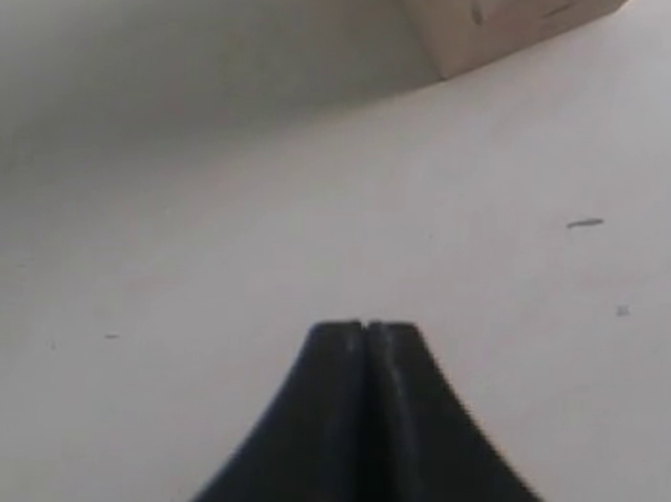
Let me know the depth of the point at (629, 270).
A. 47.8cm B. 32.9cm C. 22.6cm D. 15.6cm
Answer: B
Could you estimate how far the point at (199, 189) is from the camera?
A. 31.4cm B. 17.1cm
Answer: A
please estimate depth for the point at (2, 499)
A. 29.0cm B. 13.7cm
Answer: A
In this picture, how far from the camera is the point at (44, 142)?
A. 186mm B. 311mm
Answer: B
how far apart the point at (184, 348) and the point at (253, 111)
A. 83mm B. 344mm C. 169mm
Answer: A
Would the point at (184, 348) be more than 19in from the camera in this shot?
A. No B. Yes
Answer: A
